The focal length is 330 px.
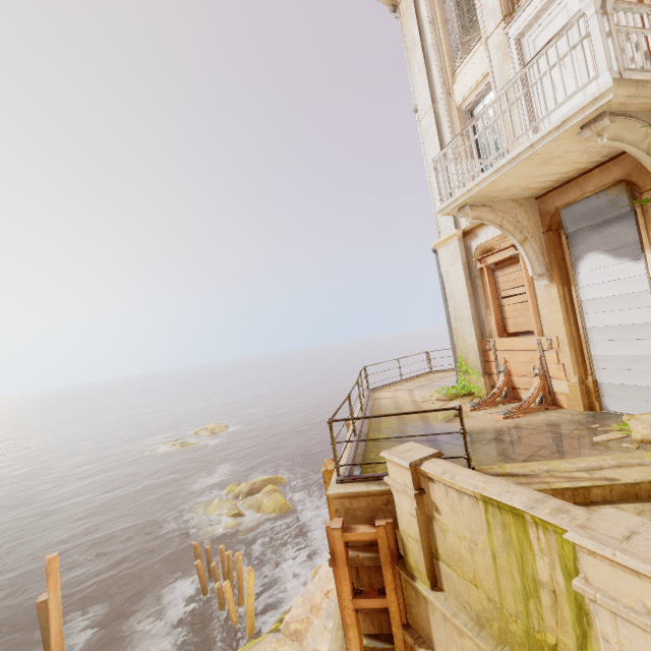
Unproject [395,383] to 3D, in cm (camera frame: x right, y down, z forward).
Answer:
(289, 242, 1349)

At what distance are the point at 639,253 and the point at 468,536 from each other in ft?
18.4

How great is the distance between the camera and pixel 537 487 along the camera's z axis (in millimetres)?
4098

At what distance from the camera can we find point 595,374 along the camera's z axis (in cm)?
654

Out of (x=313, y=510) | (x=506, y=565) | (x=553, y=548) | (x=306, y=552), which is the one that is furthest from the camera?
(x=313, y=510)

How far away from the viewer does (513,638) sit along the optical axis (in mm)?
3074

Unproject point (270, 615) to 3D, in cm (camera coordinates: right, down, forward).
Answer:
(-236, 1237, 1386)

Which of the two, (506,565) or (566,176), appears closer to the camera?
(506,565)

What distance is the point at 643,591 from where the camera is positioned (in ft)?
6.59

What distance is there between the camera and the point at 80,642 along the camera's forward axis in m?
14.1

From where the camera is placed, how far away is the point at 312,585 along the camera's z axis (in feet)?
38.4

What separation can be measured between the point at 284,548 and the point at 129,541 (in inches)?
453

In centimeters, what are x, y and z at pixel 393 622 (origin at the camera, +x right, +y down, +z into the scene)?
(92, 404, 443)

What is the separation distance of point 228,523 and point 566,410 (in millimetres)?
20378

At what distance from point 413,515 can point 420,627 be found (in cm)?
156

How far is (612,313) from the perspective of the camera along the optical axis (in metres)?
6.09

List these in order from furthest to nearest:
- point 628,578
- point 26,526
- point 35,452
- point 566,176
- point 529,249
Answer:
1. point 35,452
2. point 26,526
3. point 529,249
4. point 566,176
5. point 628,578

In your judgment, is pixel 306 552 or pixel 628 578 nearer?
pixel 628 578

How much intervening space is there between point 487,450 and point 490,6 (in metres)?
9.59

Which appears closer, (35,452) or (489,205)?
(489,205)

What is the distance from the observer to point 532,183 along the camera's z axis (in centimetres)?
615

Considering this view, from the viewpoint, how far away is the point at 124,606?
15.8m

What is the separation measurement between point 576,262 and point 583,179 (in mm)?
1569
